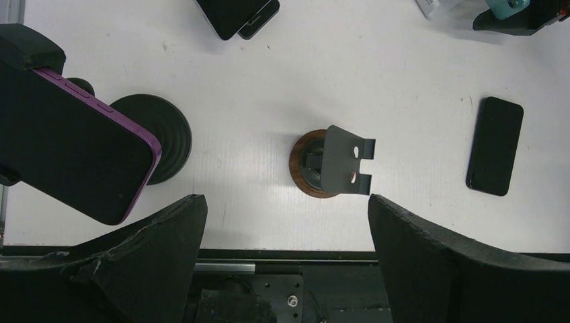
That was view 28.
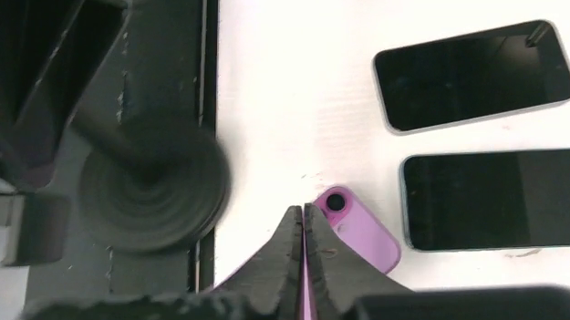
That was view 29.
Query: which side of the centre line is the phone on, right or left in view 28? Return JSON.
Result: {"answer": "right"}
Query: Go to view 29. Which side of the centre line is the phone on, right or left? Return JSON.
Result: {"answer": "right"}
